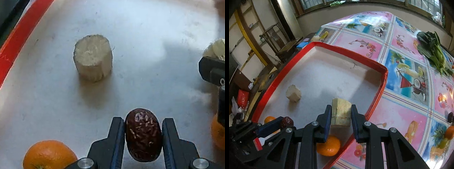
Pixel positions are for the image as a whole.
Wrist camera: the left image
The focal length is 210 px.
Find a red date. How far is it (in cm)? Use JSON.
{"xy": [144, 134], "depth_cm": 10.5}
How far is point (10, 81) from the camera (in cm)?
13.6
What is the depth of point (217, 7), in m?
0.207
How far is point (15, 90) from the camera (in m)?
0.137
